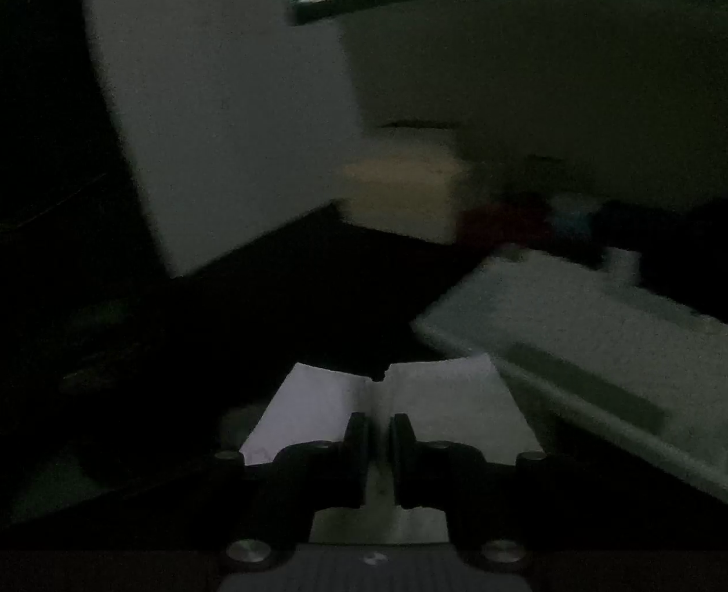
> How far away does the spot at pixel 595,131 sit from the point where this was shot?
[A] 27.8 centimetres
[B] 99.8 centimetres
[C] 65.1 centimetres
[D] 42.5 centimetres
D
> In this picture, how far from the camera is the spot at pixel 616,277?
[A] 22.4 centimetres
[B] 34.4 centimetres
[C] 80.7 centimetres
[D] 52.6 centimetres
B
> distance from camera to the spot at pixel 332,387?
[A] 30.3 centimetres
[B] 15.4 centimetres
B
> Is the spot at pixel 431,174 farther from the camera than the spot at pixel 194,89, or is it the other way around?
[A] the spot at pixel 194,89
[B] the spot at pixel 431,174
A
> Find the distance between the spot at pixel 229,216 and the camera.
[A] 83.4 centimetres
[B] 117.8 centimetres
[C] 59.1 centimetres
B
